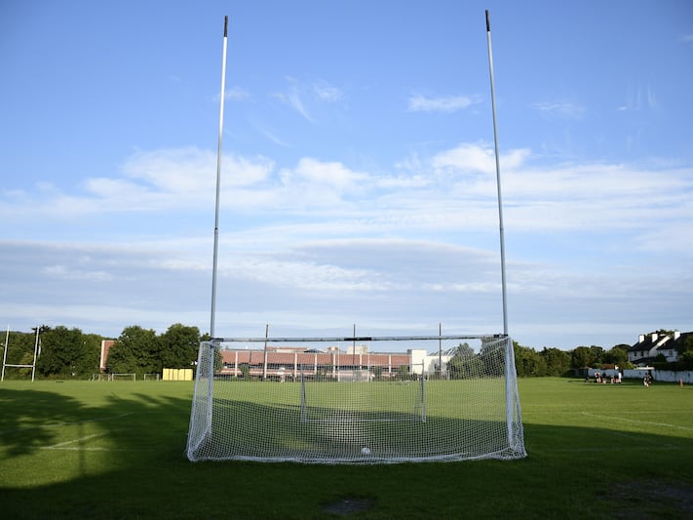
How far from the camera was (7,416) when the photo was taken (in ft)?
64.1

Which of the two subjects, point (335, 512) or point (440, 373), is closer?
point (335, 512)

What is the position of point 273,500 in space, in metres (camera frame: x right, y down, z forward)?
(-0.99, 3.27, 8.08)

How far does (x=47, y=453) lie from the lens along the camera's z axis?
480 inches

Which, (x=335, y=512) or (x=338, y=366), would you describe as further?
(x=338, y=366)

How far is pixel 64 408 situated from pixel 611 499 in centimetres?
2091

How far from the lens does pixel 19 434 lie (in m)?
15.0

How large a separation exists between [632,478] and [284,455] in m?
6.34

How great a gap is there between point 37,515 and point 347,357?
885cm

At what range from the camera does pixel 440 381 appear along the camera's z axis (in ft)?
50.8

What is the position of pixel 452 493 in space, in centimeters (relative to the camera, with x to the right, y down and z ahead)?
(152, 333, 843)

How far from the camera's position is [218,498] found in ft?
27.1

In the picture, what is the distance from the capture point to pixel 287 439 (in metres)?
14.1

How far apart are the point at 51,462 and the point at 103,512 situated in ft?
14.3

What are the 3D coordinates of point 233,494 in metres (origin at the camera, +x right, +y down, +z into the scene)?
(-1.61, 3.35, 8.52)

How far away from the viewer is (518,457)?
11.1 m

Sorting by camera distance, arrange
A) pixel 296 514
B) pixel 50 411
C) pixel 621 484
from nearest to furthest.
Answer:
pixel 296 514, pixel 621 484, pixel 50 411

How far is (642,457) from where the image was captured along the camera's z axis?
443 inches

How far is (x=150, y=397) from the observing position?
30.5 metres

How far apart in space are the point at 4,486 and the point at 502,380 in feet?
34.2

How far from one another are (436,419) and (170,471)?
30.0 ft

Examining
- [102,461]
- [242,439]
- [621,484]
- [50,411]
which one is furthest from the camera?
[50,411]
